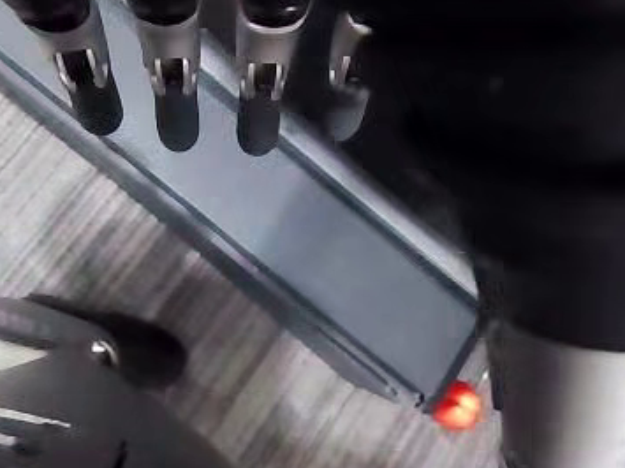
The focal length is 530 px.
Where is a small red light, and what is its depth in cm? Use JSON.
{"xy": [458, 410], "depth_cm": 57.8}
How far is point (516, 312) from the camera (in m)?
0.082
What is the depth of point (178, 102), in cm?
16.6
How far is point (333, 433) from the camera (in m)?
0.634
